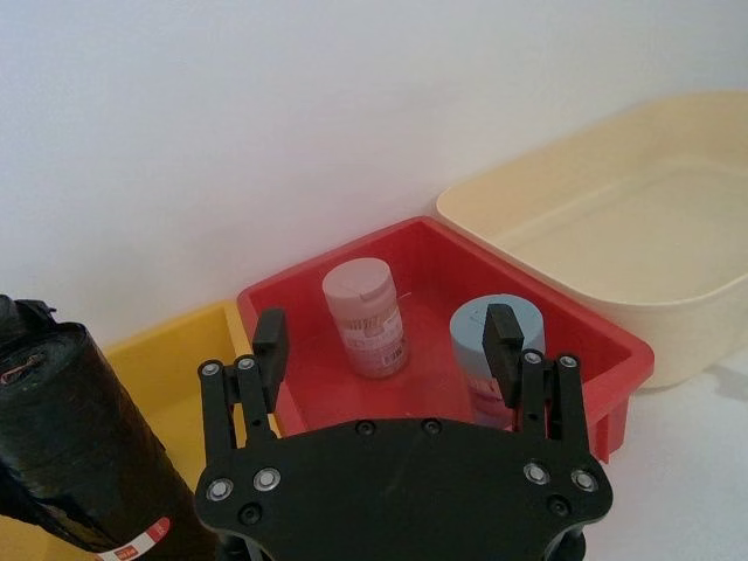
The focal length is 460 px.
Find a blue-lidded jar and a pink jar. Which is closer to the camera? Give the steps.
Blue-lidded jar: pixel (468, 332), depth ≈ 25.6 cm
Pink jar: pixel (366, 316), depth ≈ 32.3 cm
Compare the depths: 25.6 < 32.3
Closer: blue-lidded jar
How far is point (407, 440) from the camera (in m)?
0.113
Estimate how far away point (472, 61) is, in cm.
41.5
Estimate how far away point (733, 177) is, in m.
0.493
